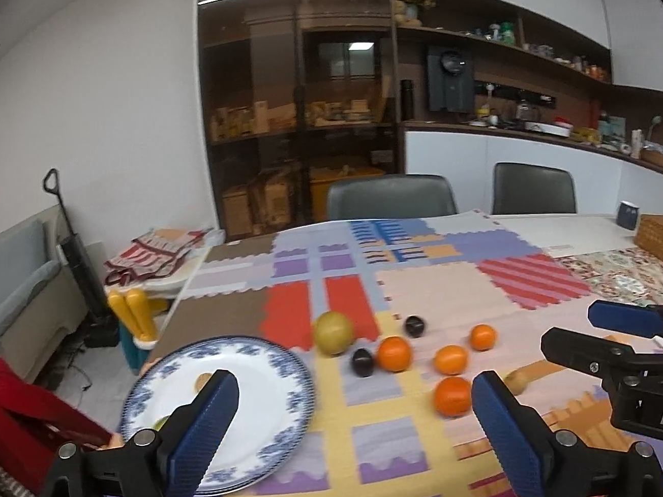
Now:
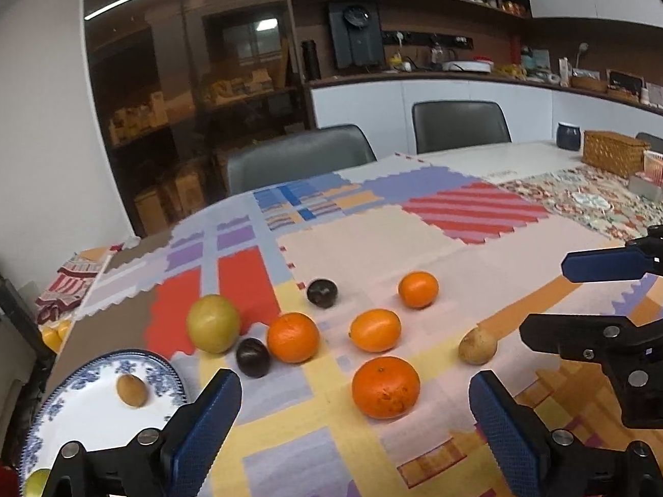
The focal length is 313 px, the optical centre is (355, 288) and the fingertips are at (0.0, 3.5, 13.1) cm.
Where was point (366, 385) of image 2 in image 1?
[439, 393]
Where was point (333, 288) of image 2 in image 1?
[423, 324]
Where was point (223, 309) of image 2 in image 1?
[346, 324]
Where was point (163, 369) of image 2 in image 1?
[288, 357]
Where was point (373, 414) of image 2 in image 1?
[442, 412]
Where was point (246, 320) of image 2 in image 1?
[353, 334]
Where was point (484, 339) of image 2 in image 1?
[521, 378]
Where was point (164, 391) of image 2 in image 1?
[289, 373]
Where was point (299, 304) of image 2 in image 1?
[396, 330]
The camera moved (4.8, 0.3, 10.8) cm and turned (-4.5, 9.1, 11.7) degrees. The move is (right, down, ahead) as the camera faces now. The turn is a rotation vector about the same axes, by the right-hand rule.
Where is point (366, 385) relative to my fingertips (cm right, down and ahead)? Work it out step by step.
Same point in image 1: (439, 393)
Lens distortion: too large to triangulate
Depth ≈ 17.2 cm
Right of the camera ≈ 0.6 cm
Down from the camera ≈ 5.5 cm
From the fingertips = (right, down, depth) − fingertips = (0.6, 5.5, 17.2) − (0.0, 3.5, 13.1) = (0.6, 2.0, 4.1) cm
If I closed now, would that point be between the fingertips? no
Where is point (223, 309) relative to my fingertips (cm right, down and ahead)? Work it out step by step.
Same point in image 1: (346, 324)
Lens distortion: too large to triangulate
Depth ≈ 23.8 cm
Right of the camera ≈ -10.7 cm
Down from the camera ≈ 1.7 cm
From the fingertips = (right, down, depth) − fingertips = (-10.7, 1.7, 23.8) − (0.0, 3.5, 13.1) = (-10.7, -1.8, 10.7) cm
If I closed now, would that point be between the fingertips? no
